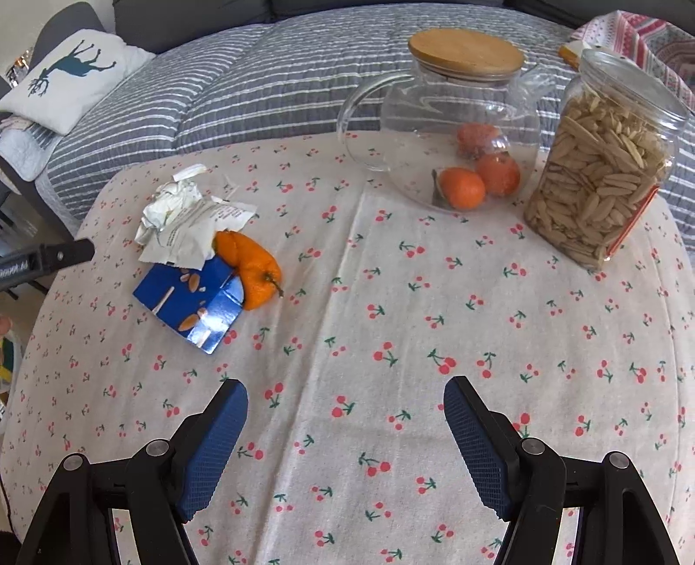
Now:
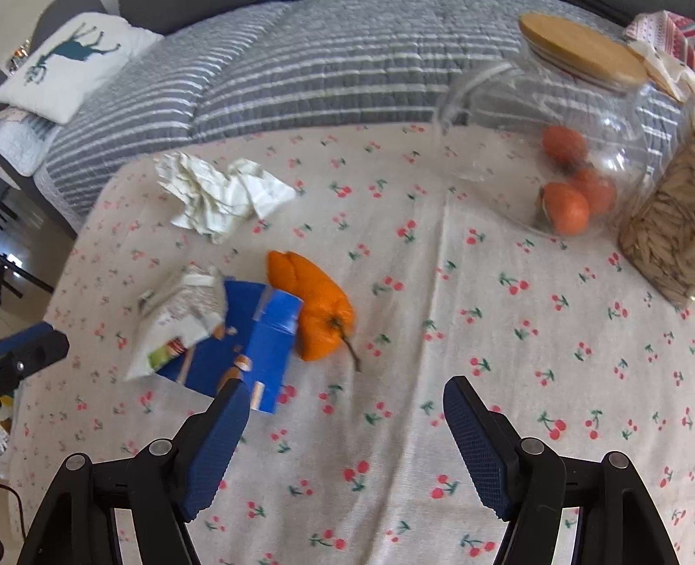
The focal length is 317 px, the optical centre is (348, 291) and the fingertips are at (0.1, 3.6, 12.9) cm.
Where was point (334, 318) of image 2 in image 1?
[266, 273]
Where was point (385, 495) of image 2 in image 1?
[294, 411]
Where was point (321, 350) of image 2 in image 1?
[256, 298]
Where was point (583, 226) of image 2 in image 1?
[478, 201]
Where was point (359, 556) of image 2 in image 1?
[273, 466]
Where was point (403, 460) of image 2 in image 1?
[309, 382]
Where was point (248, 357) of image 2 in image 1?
[207, 309]
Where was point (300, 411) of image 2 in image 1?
[238, 349]
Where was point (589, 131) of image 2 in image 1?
[470, 119]
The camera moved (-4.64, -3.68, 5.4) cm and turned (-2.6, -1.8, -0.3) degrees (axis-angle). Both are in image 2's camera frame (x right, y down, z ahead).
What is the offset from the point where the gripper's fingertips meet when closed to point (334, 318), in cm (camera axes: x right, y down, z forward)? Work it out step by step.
Same point in image 1: (266, 273)
Lens distortion: small
Without the rotation = (266, 273) rotated by (2.6, 1.8, 0.3) degrees = (276, 258)
Shift in y = 258 - 318 = -60 px
Pixels from centre = 258 - 291 = -33 px
Depth = (focal length * move down - pixels from centre * move ahead) / shift = (317 * (-3.68) - (-33) * 5.4) / (-60) = (-1166.56 - (-178.2)) / (-60) = -988.36 / (-60) = 16.5 cm
Right of the camera = (x - centre x) * depth / focal length = (334 - 348) * 16.5 / 317 = -0.7 cm
Down from the camera = (y - centre y) * depth / focal length = (318 - 291) * 16.5 / 317 = 1.4 cm
From the fingertips = (right, down, depth) - fingertips = (-0.7, 1.4, 16.5) - (0.1, 3.6, 12.9) = (-0.8, -2.2, 3.6) cm
Would the fingertips close on that exact spot? no
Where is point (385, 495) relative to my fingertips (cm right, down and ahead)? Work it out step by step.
Same point in image 1: (294, 411)
Lens distortion: too large to triangulate
Estimated depth ≈ 13.5 cm
Right of the camera ≈ 1.9 cm
Down from the camera ≈ 10.3 cm
From the fingertips = (right, down, depth) - fingertips = (1.9, 10.3, 13.5) - (0.1, 3.6, 12.9) = (1.8, 6.7, 0.6) cm
Would the fingertips close on that exact spot? no
